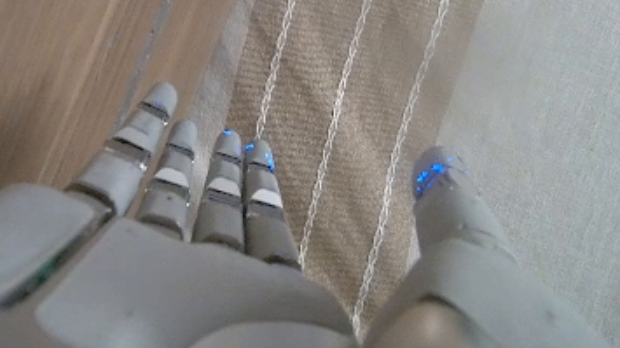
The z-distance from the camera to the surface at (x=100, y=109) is 26.9 cm.
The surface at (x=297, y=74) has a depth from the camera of 57.7 cm.
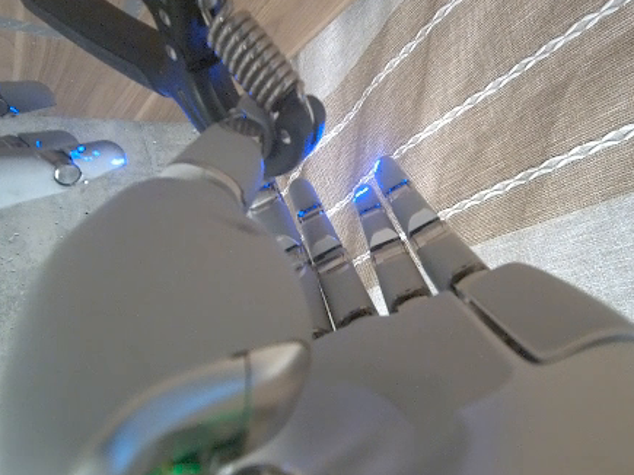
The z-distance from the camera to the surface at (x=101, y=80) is 53.4 cm.
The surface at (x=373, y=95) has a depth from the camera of 49.1 cm.
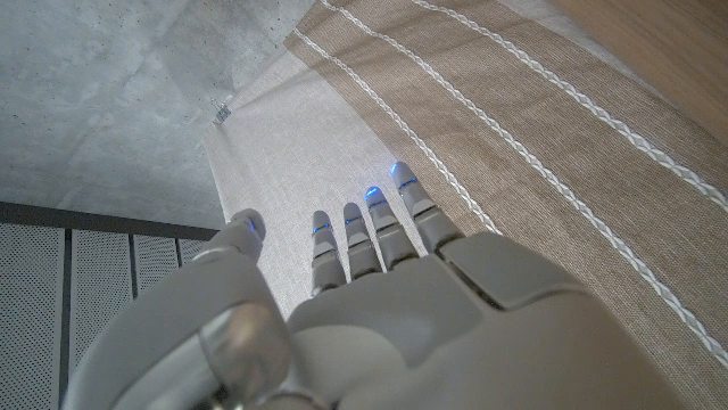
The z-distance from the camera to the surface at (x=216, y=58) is 81.7 cm.
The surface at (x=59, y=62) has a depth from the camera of 67.3 cm.
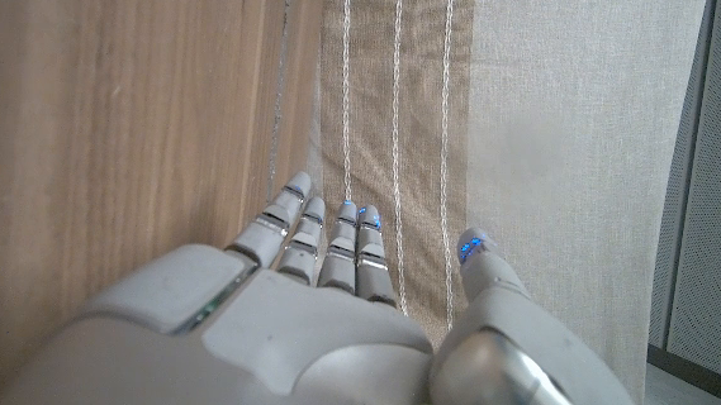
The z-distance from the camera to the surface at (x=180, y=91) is 15.5 cm.
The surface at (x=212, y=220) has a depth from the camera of 20.4 cm.
